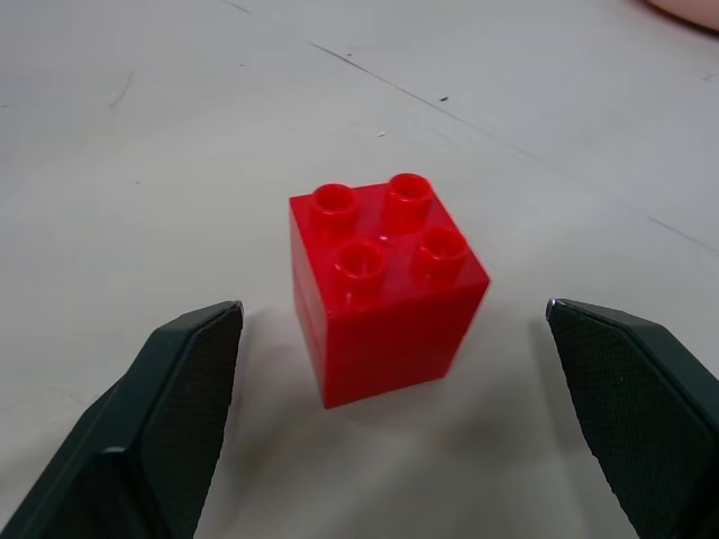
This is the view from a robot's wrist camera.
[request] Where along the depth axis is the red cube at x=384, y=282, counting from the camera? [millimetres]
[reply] approx. 77 millimetres
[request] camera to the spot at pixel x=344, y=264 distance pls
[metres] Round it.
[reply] approx. 0.08 metres
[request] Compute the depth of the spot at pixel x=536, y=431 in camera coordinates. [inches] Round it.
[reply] approx. 4 inches
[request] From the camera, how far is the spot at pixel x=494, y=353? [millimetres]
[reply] approx. 105 millimetres
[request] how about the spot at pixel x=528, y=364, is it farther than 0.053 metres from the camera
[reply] yes
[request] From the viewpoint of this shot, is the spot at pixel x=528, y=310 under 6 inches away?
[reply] yes
